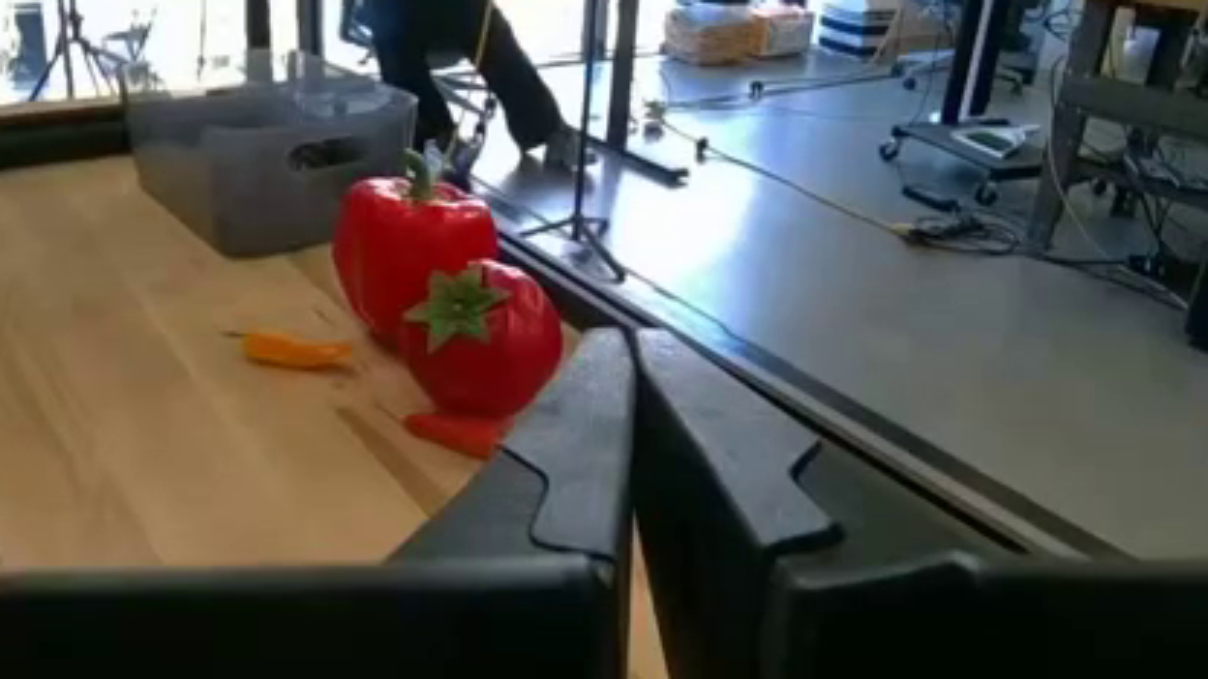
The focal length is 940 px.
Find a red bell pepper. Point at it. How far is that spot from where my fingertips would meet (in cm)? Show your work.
Where the fingertips would meet: pixel (648, 370), depth ≈ 10.9 cm
Red bell pepper: pixel (416, 230), depth ≈ 45.0 cm
Forward = object depth − fingertip depth = 45.0 − 10.9 = 34.1 cm
Right of the fingertips ≈ -7.8 cm
Down from the fingertips ≈ -0.9 cm
Total distance = √(forward² + right² + down²) = √(34.1² + (-7.8)² + (-0.9)²) = 35.0 cm
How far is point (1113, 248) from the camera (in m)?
2.94
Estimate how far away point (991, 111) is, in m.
4.11
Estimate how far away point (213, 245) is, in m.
0.56
